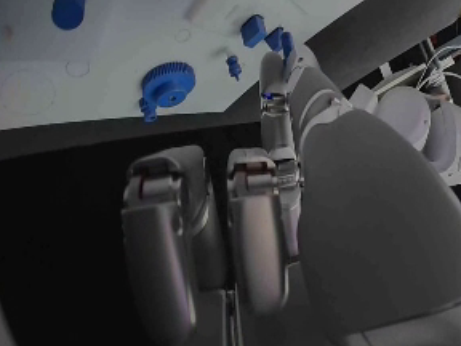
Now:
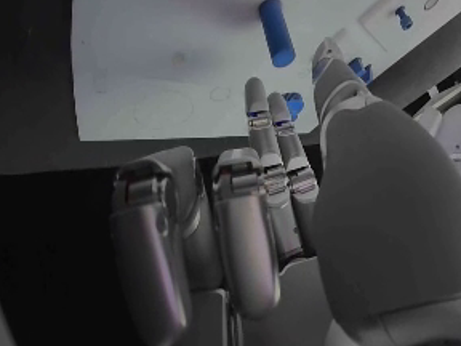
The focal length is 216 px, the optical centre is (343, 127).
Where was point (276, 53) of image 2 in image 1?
[58, 5]
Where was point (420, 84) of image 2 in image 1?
[363, 60]
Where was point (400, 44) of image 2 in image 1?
[324, 3]
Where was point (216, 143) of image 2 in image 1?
[105, 125]
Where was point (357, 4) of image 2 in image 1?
out of view
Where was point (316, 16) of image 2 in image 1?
out of view
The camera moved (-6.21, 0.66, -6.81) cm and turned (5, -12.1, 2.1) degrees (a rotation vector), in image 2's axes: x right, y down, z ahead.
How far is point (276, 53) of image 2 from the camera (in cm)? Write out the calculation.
In image 1: (58, 5)
Lens distortion: too large to triangulate
Depth by eye: about 12.6 cm
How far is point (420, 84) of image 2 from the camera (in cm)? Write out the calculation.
In image 1: (363, 60)
Lens distortion: too large to triangulate
Depth by eye: about 59.5 cm
